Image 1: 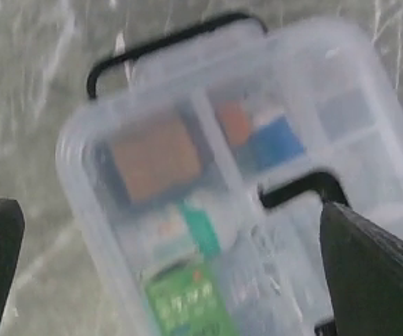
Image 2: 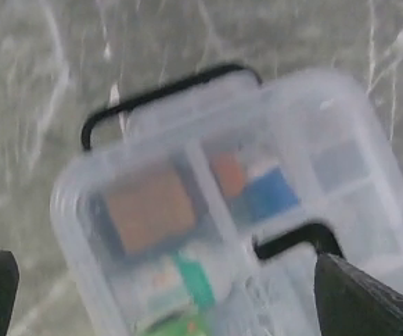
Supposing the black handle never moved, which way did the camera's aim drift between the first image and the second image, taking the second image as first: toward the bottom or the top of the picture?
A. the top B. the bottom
B
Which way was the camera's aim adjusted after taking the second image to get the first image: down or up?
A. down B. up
A
